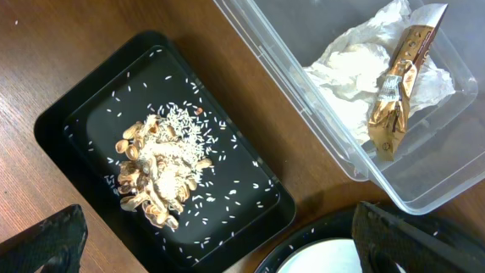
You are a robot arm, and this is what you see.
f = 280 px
[request] Looking down the gripper's axis, how far ahead of the tips is the brown wrapper?
[reply] Close to 19.9 cm.
[request] How far is the black tray seen at <146, 76> in front of your fingers, counting only the direction they point?
[reply] The black tray seen at <146, 76>: 25.1 cm.
[request] Is the brown wrapper to the gripper's left or to its right?
[reply] Right.
